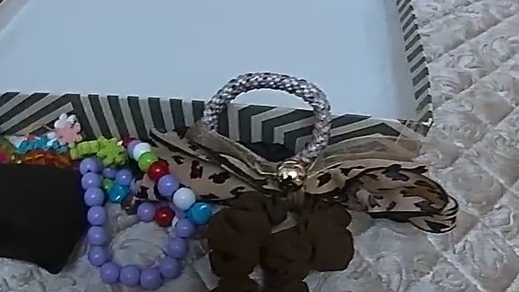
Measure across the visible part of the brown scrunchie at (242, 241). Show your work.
Actual size ≈ 5.1 cm
Edges: (209, 261), (330, 270)
Apparent size = √((330 − 209)² + (270 − 261)²) = 121 px
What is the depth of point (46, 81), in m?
0.270
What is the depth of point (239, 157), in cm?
19.4
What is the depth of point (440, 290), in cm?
19.2
